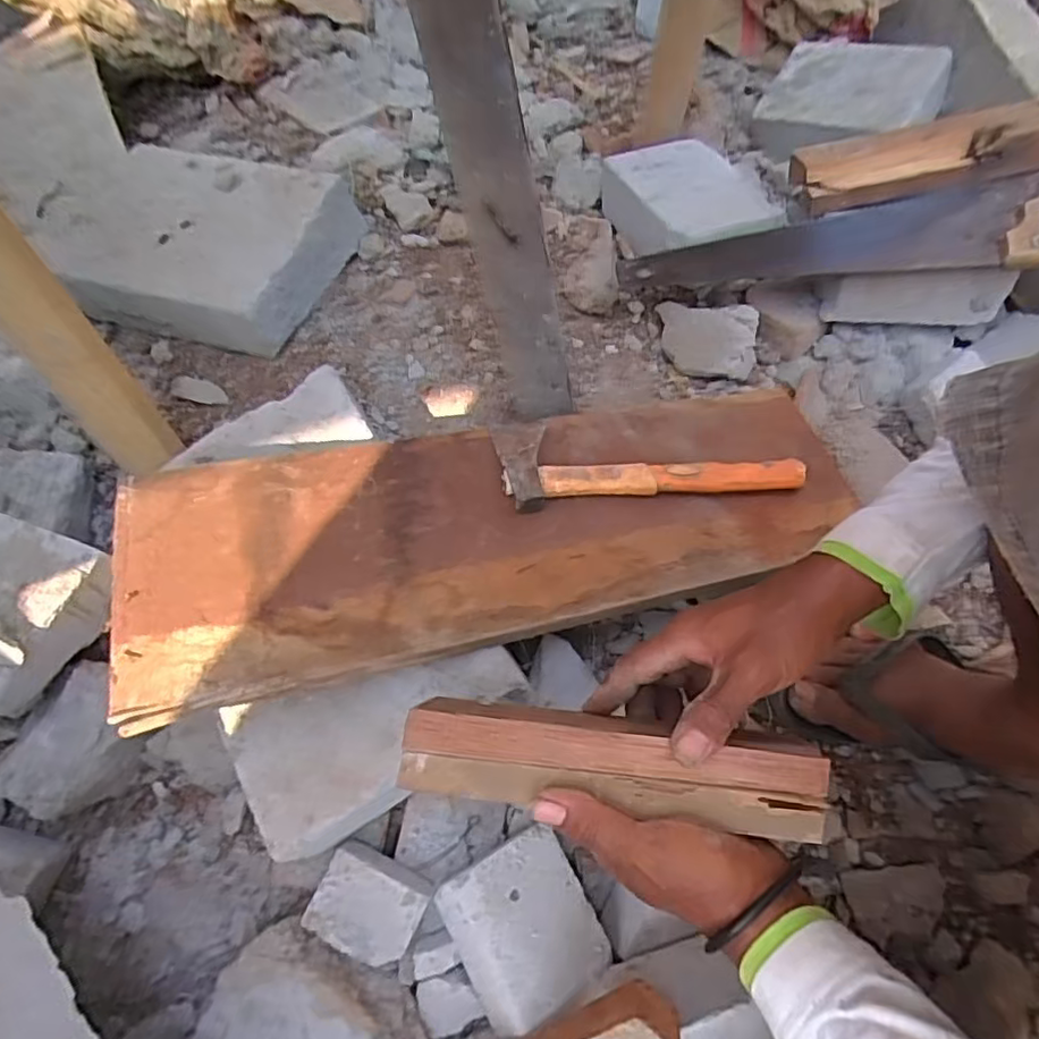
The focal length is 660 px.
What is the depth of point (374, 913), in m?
0.46
